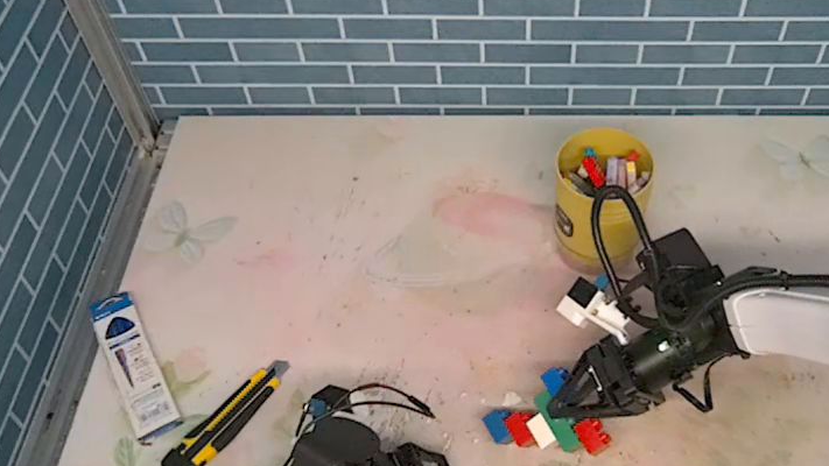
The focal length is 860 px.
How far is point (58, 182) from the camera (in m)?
1.054
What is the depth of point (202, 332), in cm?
100.9
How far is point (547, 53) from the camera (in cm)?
117.7
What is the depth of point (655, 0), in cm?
110.8
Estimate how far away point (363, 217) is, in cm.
113.3
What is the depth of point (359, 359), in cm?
99.1
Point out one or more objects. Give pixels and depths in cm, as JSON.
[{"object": "white blue pen box", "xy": [141, 382], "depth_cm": 95.9}, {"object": "yellow black utility knife", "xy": [199, 446], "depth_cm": 90.8}]
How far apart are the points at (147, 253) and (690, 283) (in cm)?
69.3
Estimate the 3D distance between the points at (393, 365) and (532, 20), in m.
0.479
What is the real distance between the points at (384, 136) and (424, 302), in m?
0.293
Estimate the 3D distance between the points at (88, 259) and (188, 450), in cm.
36.5
